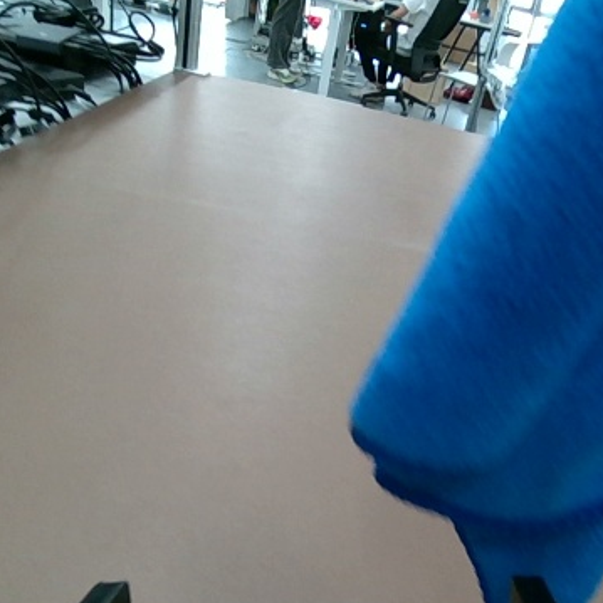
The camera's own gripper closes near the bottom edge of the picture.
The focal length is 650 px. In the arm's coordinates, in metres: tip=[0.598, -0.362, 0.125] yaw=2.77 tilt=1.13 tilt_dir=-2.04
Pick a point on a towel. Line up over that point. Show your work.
Towel: at (573, 377)
Going straight down, the gripper lands at: (323, 592)
Offset right in the picture ≈ 0.042 m
Offset up in the picture ≈ 0.005 m
Picture right, in the arm's axes = (cos(yaw), sin(yaw)) = (cos(2.77), sin(2.77)) = (-0.932, 0.363)
Picture up, in the arm's axes = (-sin(yaw), cos(yaw)) = (-0.363, -0.932)
Move = offset right · picture right + offset up · picture up = 0.042 · (-0.932, 0.363) + 0.005 · (-0.363, -0.932) = (-0.041, 0.011) m
Goal = tip + move = (0.598, -0.362) + (-0.041, 0.011) = (0.557, -0.351) m
Length of the move = √((-0.041)² + 0.011²) = 0.042 m
Lined up already (within 0.02 m)? 0.042 ≥ 0.02, so no
